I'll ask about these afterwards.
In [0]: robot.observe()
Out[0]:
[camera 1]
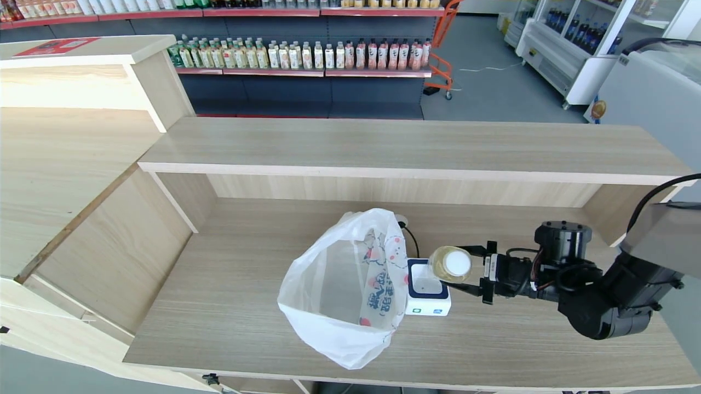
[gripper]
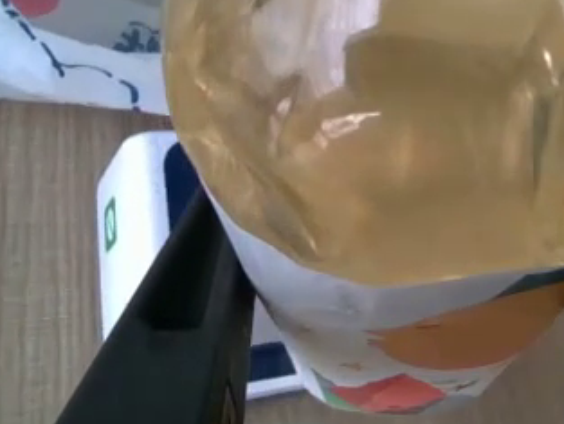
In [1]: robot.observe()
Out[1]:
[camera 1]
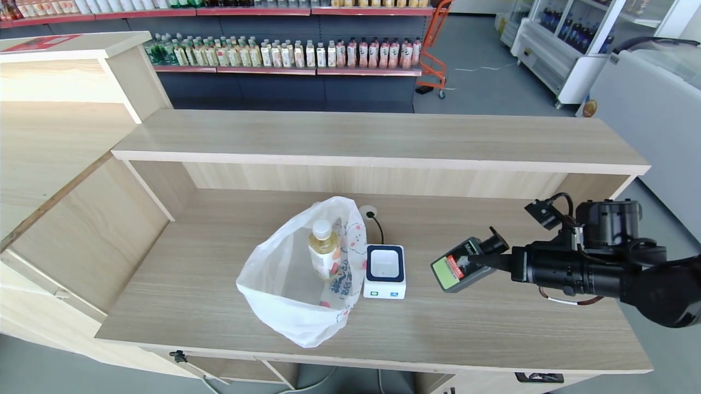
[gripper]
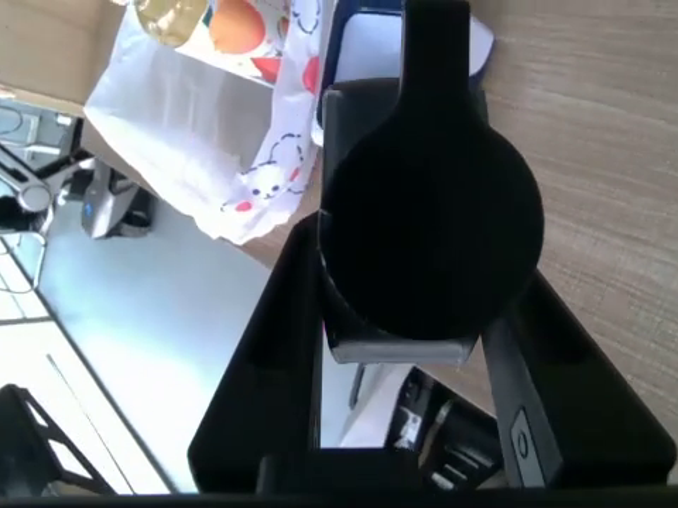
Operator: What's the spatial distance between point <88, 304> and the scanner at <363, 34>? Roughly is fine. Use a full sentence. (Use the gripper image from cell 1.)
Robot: The actual distance between point <88, 304> and the scanner at <363, 34> is close to 2.61 meters.
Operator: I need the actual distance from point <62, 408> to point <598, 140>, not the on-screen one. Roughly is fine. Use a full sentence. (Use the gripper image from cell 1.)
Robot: The 3D distance between point <62, 408> and point <598, 140> comes to 2.61 meters.
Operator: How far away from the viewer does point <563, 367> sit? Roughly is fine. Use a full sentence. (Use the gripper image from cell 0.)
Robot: Along the camera's viewing axis, point <563, 367> is 0.31 meters out.
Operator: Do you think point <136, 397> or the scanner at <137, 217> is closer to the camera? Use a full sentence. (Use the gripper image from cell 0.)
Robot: Measured from the camera, the closer of point <136, 397> and the scanner at <137, 217> is point <136, 397>.
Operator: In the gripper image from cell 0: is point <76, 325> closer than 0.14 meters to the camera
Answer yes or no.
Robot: No.
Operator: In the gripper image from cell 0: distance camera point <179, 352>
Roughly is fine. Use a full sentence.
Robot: The camera is separated from point <179, 352> by 0.08 meters.
